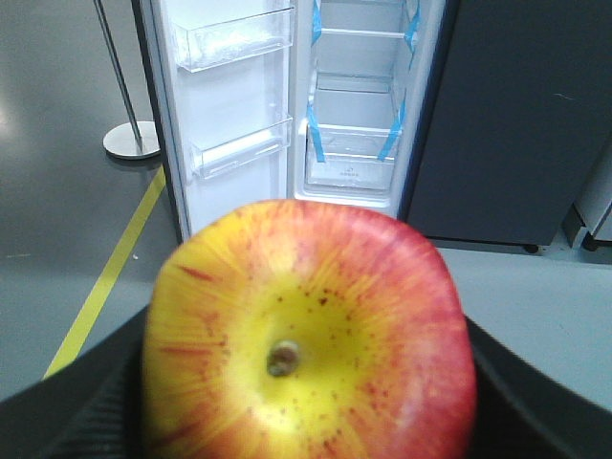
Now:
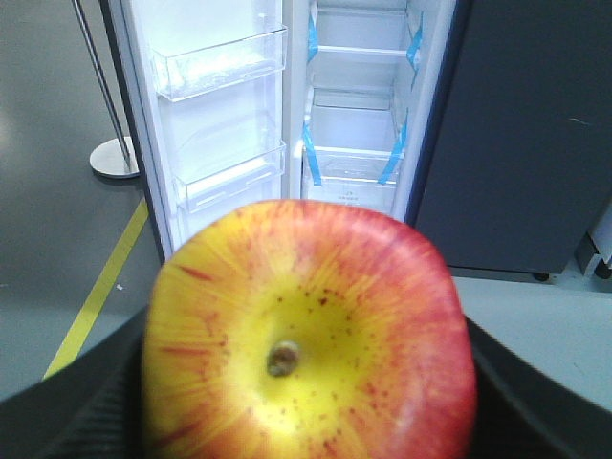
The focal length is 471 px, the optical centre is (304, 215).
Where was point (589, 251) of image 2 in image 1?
[576, 224]
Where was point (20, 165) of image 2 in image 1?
[37, 147]
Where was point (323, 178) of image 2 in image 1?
[326, 154]
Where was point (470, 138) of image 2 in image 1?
[464, 113]
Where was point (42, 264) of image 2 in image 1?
[61, 236]
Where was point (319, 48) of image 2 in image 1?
[323, 30]
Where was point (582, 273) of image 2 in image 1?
[570, 246]
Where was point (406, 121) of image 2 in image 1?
[404, 101]
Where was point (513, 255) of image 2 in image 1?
[504, 227]
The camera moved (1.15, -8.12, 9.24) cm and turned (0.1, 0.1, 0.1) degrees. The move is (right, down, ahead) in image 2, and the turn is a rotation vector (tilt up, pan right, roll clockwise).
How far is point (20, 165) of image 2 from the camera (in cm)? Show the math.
Match in image 1: (37, 147)
Lens distortion: small
With the camera's turn undone = (37, 147) rotated by (-0.1, -0.1, -0.1) degrees = (36, 148)
Shift in y = 148 - 165 = -17 px
Pixels from centre = 148 - 215 = -67 px
Depth = (focal length × move down - pixels from centre × move ahead) / shift = (471 × (-8.12) - (-67) × 9.24) / (-17) = (-3824.52 - (-619.08)) / (-17) = -3205.44 / (-17) = 188.6 cm
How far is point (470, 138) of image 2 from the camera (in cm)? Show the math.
Match in image 1: (464, 113)
Lens distortion: small
With the camera's turn undone = (464, 113) rotated by (-0.1, -0.1, -0.1) degrees = (463, 114)
Shift in y = 114 - 138 = -24 px
Pixels from centre = 114 - 215 = -101 px
Depth = (focal length × move down - pixels from centre × move ahead) / shift = (471 × (-8.12) - (-101) × 9.24) / (-24) = (-3824.52 - (-933.24)) / (-24) = -2891.28 / (-24) = 120.5 cm
